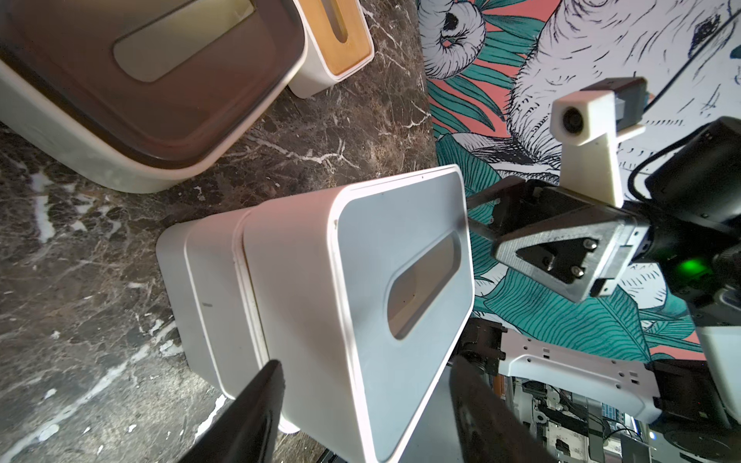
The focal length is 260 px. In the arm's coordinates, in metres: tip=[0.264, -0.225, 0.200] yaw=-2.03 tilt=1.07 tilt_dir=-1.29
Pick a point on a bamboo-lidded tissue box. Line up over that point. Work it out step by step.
Bamboo-lidded tissue box: at (340, 50)
Where the gripper would land: (333, 363)
Offset right in the image ≈ 0.116 m
Offset up in the image ≈ 0.270 m
Image right, in the arm's axes = (cos(yaw), sin(yaw)) = (cos(-2.03), sin(-2.03)) = (-0.443, -0.896)
Image up, in the arm's axes = (-sin(yaw), cos(yaw)) = (0.896, -0.443)
Move = offset right × image right + offset up × image up = 0.116 × (-0.443, -0.896) + 0.270 × (0.896, -0.443) = (0.191, -0.224) m
New position = tip + move = (0.264, -0.225) + (0.191, -0.224) = (0.455, -0.449) m
Distance to move = √(0.191² + (-0.224)²) = 0.294 m
Already lined up (within 0.02 m)? 0.294 ≥ 0.02, so no
